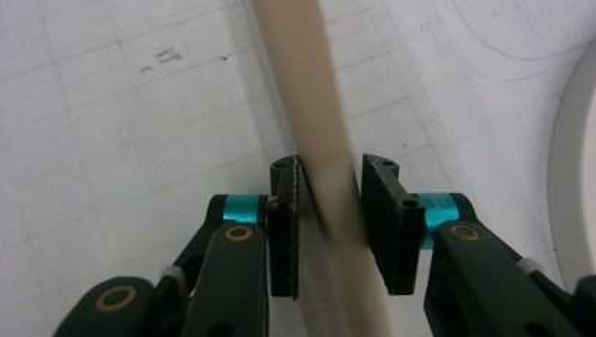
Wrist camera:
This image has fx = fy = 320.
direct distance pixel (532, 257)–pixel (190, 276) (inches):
4.5
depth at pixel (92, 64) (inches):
4.5
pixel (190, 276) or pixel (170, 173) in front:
pixel (190, 276)
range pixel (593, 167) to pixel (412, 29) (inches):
3.1
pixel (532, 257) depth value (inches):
4.3
